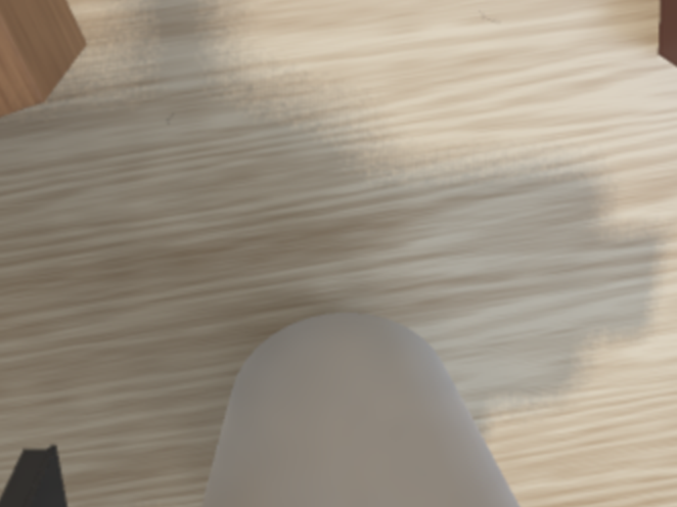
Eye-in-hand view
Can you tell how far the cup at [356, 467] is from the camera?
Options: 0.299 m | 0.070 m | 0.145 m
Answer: 0.145 m
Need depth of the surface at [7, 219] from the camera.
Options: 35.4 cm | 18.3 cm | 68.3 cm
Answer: 18.3 cm
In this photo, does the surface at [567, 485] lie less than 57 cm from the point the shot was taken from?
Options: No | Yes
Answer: Yes
